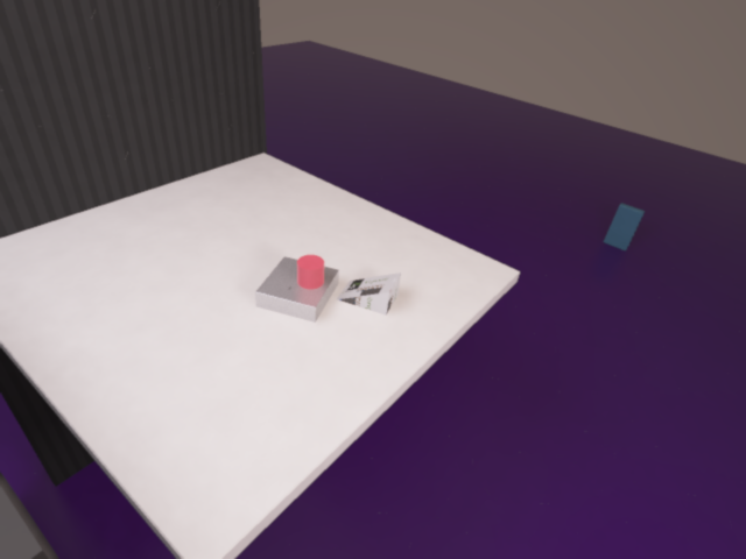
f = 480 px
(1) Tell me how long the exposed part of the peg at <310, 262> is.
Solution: about 4.4 centimeters
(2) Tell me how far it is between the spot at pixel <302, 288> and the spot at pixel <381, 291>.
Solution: about 14.7 centimeters
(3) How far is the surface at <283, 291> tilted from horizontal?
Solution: about 0°
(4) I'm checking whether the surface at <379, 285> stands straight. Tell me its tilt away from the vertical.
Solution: about 62°
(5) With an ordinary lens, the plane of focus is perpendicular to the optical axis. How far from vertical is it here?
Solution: about 37°
